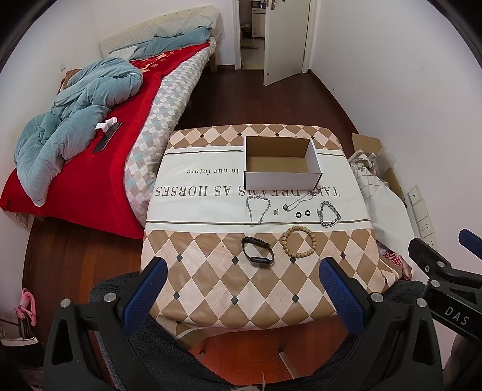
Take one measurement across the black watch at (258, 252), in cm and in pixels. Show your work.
Actual span ≈ 6.8 cm
Opposite edges: (242, 249), (274, 256)
Span in the image = √((274 − 242)² + (256 − 249)²) = 33 px
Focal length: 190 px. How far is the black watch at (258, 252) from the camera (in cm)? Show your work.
Depth = focal length × actual span ÷ span in the image = 190 × 6.8 ÷ 33 = 39.2 cm
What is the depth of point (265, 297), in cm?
32.9
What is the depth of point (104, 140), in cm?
50.2
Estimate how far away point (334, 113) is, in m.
1.399
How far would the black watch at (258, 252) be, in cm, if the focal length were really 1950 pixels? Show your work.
Depth = focal length × actual span ÷ span in the image = 1950 × 6.8 ÷ 33 = 401.8 cm
